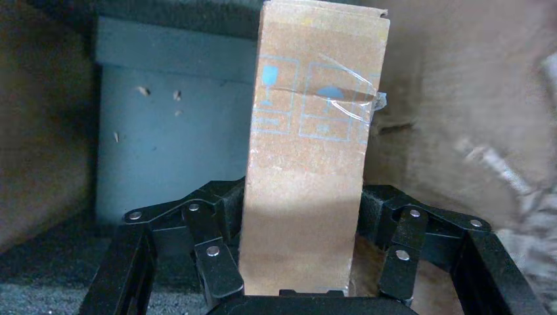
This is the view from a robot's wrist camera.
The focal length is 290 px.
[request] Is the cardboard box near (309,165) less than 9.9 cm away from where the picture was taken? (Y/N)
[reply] N
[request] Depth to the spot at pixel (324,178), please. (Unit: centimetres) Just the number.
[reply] 12.6
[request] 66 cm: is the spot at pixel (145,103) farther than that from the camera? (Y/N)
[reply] N
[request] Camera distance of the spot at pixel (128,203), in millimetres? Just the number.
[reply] 326
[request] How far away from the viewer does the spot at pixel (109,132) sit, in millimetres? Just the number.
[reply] 310
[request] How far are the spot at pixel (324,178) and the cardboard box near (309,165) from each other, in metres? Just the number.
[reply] 0.009
